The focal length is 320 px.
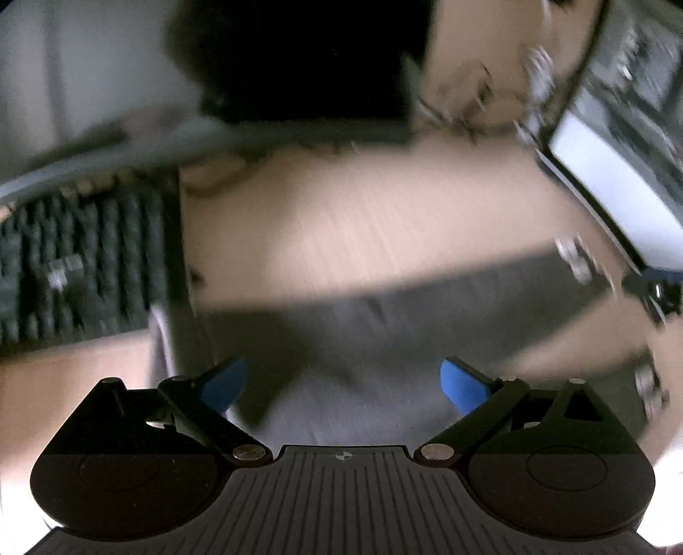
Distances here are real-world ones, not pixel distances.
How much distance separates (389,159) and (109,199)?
1.024 feet

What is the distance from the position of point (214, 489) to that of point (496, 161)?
0.510m

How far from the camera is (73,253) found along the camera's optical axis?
17.8 cm

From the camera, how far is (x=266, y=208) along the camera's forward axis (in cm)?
29.2

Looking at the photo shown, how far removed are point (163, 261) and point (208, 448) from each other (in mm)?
169

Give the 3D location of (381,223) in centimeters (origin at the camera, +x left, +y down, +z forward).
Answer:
(-3.7, -5.7, 29.9)

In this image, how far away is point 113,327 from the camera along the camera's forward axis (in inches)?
7.00

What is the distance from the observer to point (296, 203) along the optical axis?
0.301m

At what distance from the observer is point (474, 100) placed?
0.404 m

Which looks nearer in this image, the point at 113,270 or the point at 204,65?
the point at 204,65

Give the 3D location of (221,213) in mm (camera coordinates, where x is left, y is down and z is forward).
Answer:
(114, -66, 281)

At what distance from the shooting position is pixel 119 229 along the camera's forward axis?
0.192m

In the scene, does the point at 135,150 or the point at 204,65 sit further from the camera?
the point at 135,150

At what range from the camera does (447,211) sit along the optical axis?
32.6cm

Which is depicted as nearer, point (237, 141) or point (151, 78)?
point (151, 78)

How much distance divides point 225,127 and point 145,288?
0.392 feet

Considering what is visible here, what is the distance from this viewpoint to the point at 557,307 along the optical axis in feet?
0.871

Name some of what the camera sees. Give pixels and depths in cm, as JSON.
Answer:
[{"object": "dark keyboard", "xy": [81, 264], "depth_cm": 17.8}, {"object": "gray cloth", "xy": [384, 341], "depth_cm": 21.8}, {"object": "tan table", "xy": [363, 205], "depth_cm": 31.1}]
